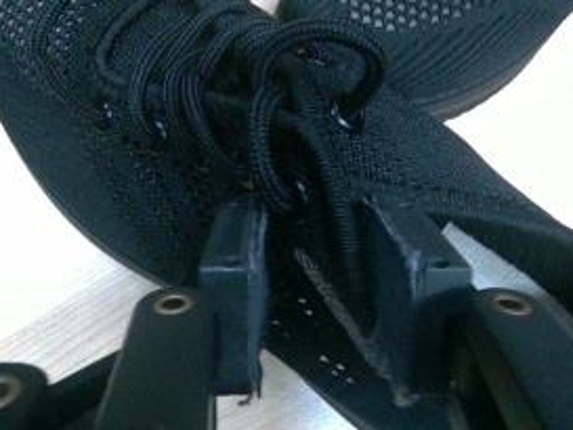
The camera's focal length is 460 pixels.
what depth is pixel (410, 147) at 13.3 cm.
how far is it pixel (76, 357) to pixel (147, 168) 8.1 cm.
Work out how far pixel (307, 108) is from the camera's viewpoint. 12.3 cm.
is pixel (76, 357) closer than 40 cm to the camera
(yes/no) Yes.
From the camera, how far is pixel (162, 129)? 14.8 cm.
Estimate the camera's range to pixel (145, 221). 15.6 cm.
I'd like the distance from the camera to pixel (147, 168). 15.3 cm.
